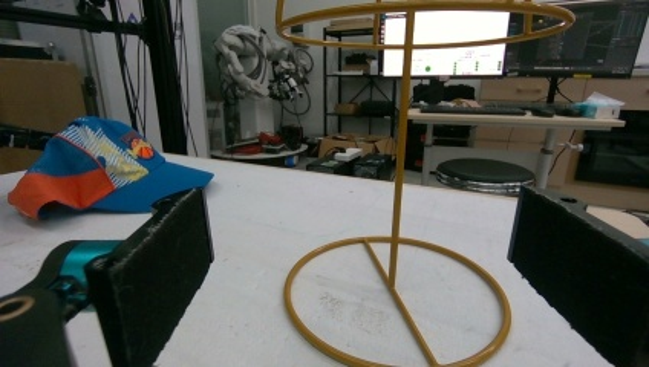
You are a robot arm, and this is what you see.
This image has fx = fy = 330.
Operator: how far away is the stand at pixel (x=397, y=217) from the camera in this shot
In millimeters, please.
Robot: It's about 228 mm away.
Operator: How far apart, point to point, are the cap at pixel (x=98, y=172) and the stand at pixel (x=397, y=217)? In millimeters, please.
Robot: Looks like 365 mm.
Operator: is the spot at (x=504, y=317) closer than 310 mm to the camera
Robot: yes
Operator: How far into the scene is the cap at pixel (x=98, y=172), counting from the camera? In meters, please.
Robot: Its depth is about 0.398 m.
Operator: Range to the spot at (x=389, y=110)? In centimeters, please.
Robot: The depth is 306.8 cm.
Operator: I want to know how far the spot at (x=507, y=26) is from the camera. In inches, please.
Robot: 59.7 in from the camera.
